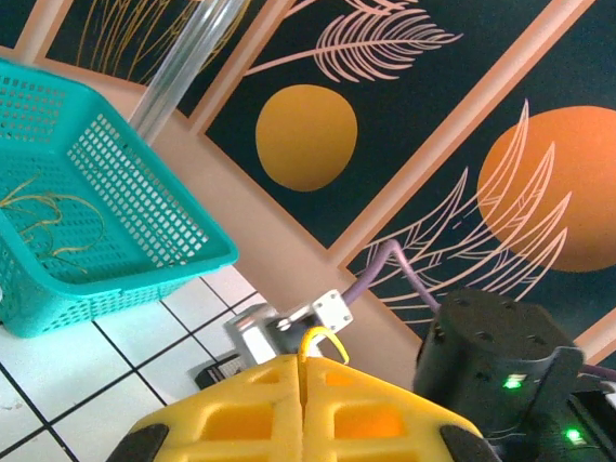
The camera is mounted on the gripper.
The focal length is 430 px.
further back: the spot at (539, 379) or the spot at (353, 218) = the spot at (353, 218)
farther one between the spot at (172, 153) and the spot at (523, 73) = the spot at (172, 153)
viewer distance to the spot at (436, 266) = 26.6 inches
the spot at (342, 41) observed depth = 26.5 inches
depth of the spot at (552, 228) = 24.4 inches
